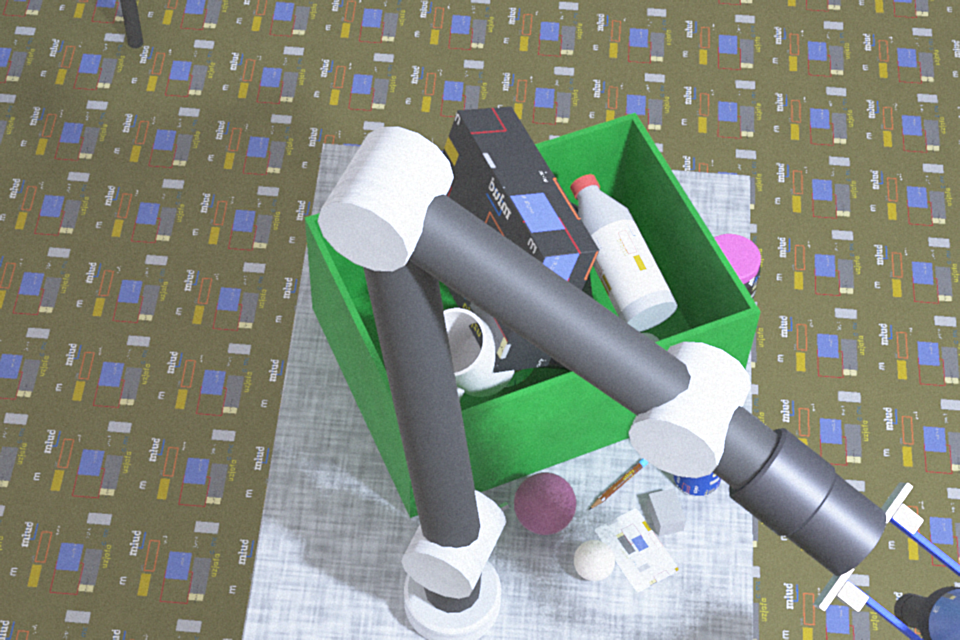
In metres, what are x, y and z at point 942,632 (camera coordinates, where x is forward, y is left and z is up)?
(1.546, -0.381, -0.258)

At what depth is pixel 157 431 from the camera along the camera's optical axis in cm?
289.4

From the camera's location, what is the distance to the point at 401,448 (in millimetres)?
1938

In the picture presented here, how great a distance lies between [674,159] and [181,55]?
2.940 ft

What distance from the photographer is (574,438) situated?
6.658 ft

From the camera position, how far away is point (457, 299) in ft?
6.60

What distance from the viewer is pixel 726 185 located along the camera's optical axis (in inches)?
90.32

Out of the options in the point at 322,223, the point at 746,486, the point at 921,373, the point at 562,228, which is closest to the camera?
the point at 322,223

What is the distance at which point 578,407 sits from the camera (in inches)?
77.88

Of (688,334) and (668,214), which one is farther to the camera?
(668,214)

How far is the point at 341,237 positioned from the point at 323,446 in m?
0.66

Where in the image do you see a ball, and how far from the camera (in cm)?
(594,560), 194.9 cm

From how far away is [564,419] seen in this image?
1986 millimetres

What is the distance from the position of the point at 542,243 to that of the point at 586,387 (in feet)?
0.60

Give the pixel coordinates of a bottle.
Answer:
(623, 258)

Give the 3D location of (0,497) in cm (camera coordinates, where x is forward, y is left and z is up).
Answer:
(282.1, 72.1, -26.7)

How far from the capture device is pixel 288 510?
6.626 ft

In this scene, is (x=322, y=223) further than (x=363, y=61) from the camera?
No

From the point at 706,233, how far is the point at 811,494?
56.3 cm
